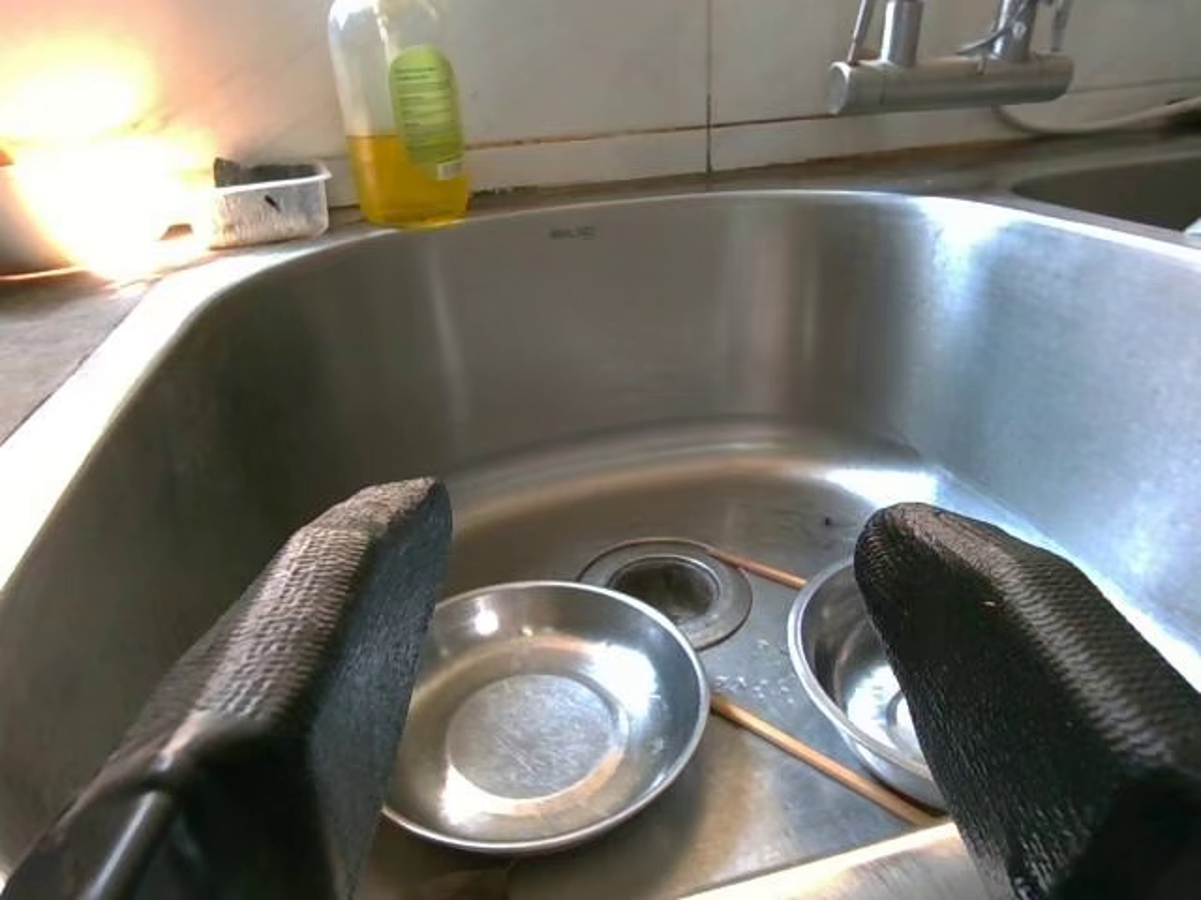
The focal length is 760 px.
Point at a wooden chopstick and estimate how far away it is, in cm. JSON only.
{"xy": [873, 792], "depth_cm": 32.9}
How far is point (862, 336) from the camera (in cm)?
50.0
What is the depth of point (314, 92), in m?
0.468
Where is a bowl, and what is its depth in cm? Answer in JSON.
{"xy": [560, 704], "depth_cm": 37.8}
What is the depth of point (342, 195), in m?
0.478
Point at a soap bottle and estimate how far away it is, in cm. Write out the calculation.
Location: (395, 75)
Opposite edges: (344, 117), (457, 104)
Size in the image = √((457 − 344)² + (117 − 104)²) = 114 px
Physical size ≈ 6.5 cm
Distance from the camera = focal length × physical size ÷ size in the image = 760 × 6.5 ÷ 114 = 43.3 cm
